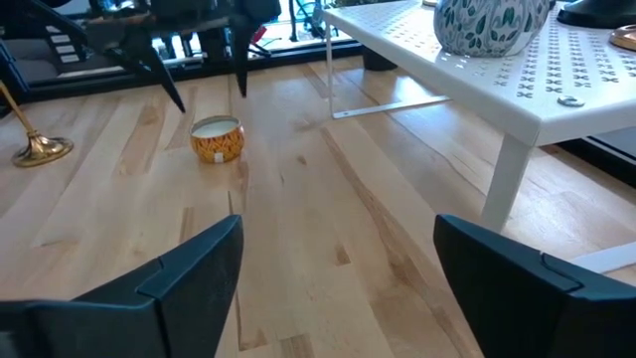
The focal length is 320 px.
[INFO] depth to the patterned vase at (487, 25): 7.0 in
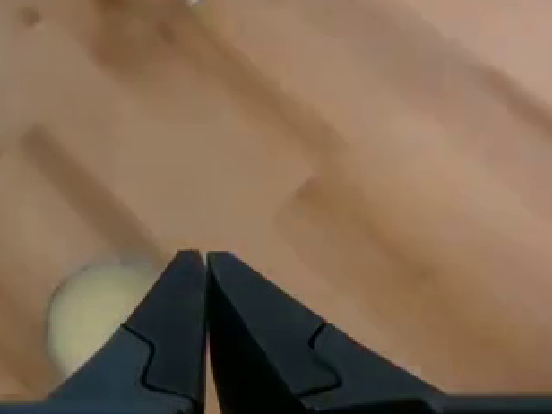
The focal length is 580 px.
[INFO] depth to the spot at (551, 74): 12.0 in
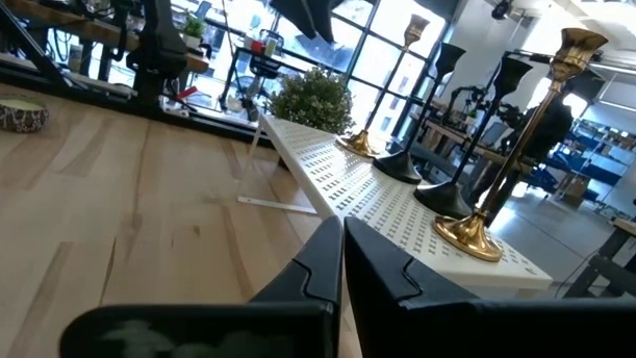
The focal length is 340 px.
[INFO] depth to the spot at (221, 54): 127.3 in
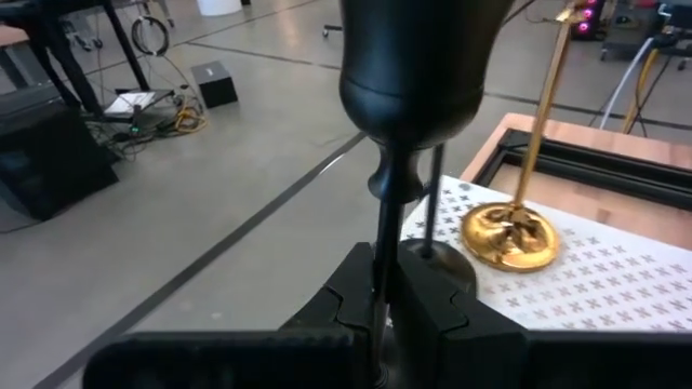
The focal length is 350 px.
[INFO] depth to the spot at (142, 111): 105.7 in
